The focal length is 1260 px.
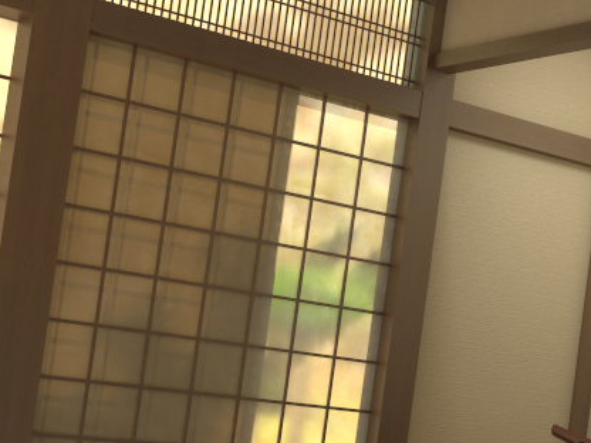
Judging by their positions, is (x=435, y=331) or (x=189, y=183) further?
(x=435, y=331)

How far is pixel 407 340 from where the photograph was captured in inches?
249

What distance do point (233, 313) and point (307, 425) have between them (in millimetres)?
695

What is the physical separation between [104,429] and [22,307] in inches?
27.4

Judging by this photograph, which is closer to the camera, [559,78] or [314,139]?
[314,139]

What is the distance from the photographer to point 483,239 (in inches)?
263

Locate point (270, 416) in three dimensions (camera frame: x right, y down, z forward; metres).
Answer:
(-0.12, 0.94, 6.00)

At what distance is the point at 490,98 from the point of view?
6.73 metres

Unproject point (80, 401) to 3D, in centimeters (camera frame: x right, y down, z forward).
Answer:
(-94, 79, 549)

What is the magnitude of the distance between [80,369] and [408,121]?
7.01ft

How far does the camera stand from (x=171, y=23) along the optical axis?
566cm

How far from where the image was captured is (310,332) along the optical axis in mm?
6127

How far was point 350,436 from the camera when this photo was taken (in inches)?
246

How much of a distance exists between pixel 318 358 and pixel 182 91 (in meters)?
1.46

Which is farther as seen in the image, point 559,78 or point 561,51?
point 559,78

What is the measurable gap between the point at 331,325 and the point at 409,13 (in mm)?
1643

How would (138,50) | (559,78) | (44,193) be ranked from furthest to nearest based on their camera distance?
(559,78), (138,50), (44,193)

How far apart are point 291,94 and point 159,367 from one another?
4.78ft

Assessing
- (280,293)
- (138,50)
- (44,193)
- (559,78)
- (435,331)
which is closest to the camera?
(44,193)

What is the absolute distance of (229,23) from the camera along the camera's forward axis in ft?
19.4

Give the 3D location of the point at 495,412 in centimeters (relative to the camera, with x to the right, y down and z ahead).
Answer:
(107, 103, 672)

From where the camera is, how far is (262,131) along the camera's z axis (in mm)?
6006

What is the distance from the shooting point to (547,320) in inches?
273
